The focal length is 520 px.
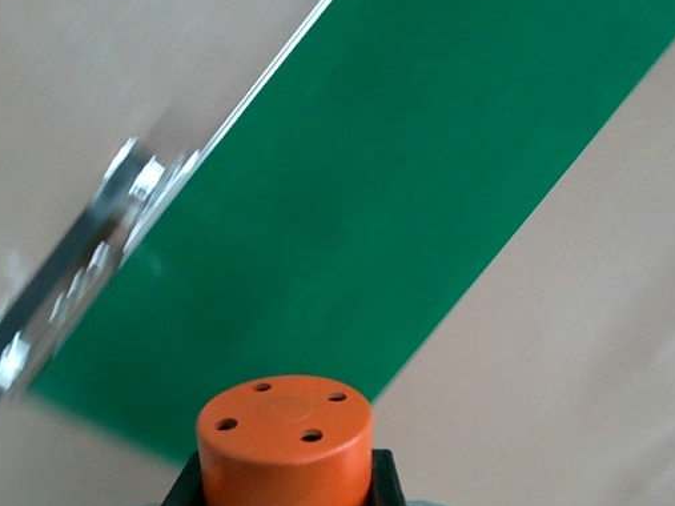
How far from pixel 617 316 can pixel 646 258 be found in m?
0.051

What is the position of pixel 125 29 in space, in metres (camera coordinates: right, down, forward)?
(-0.106, -0.111, 0.260)

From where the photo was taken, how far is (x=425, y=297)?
271mm

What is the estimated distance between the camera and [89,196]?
0.895 ft

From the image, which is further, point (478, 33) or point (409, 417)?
point (409, 417)

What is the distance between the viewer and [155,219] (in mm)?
221

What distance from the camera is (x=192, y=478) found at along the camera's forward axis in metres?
0.135

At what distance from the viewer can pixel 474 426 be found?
0.400 m

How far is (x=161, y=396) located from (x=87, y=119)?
0.146 meters

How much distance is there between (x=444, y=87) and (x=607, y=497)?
1.429 ft

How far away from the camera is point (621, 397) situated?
445 mm

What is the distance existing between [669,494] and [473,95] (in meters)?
0.486

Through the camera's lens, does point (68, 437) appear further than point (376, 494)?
Yes

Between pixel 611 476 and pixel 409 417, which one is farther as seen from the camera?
pixel 611 476

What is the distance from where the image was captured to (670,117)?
387 millimetres

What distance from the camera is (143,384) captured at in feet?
0.780

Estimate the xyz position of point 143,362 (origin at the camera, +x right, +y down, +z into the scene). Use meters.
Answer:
(-0.091, 0.051, 0.235)
